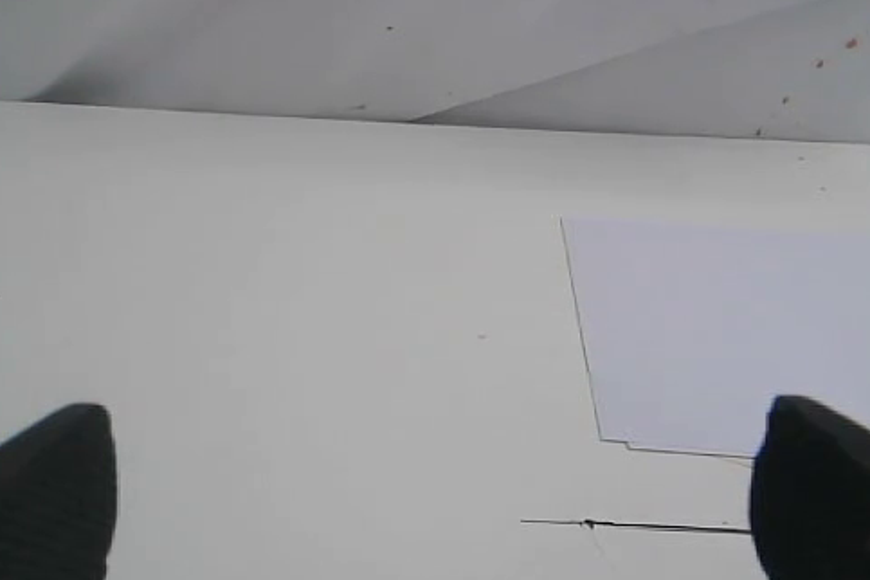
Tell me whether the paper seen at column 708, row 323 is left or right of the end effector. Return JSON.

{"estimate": "right"}

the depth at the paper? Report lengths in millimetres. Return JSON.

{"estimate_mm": 489}

